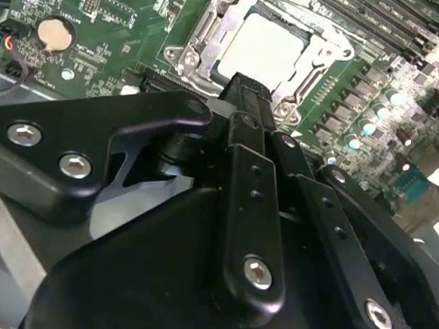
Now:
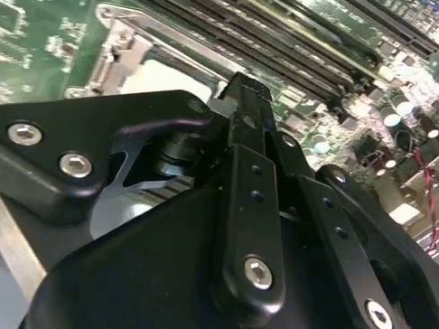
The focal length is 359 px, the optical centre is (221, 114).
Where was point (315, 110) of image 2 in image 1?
[390, 65]
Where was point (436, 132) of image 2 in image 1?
out of view
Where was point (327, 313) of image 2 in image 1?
on the gripper
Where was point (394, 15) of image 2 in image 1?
out of view
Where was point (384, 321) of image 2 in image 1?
on the gripper
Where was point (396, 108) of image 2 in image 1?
out of view
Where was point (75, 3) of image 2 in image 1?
out of view
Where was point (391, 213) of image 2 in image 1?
out of view
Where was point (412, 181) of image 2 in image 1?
out of view
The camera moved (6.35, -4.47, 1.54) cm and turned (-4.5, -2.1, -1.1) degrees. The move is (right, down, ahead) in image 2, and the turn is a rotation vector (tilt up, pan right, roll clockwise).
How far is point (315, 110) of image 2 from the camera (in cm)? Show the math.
Match in image 1: (390, 65)
Lens distortion: small
Corrected for the turn = (390, 65) rotated by (4.5, 2.1, 1.1) degrees = (410, 38)
Disparity in x = 410 - 315 = 95 px
Pixels from centre = 410 - 221 = 189 px
Depth = (focal length · move right - pixels from centre · move ahead) / disparity = (359 · 6.35 - 189 · 1.54) / 95 = (2279.65 - 291.06) / 95 = 1988.59 / 95 = 20.9 cm
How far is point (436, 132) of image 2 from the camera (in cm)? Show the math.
Match in image 1: out of view, so can't triangulate
Estimated depth ≈ 19.6 cm
